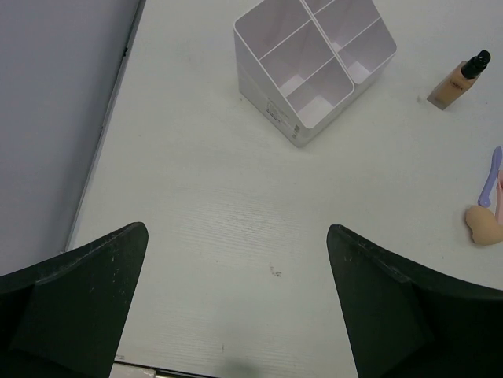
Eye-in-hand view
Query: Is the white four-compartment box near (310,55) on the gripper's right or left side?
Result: Right
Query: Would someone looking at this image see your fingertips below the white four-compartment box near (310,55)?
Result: Yes
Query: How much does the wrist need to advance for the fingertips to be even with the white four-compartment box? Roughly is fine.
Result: 34 centimetres
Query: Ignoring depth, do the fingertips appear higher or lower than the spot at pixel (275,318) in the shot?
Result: Higher
